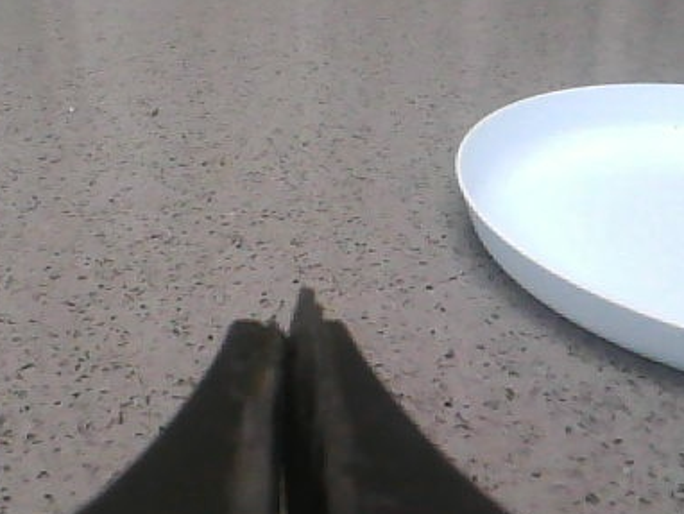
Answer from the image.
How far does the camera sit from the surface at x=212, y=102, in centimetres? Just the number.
39.5
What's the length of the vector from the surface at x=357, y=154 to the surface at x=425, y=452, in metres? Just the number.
0.272
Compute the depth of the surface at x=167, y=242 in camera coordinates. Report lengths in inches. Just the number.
11.3
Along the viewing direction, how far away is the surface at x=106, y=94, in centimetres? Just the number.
40.1
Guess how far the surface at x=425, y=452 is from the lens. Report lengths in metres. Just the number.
0.084
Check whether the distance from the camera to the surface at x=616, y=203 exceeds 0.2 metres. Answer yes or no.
yes
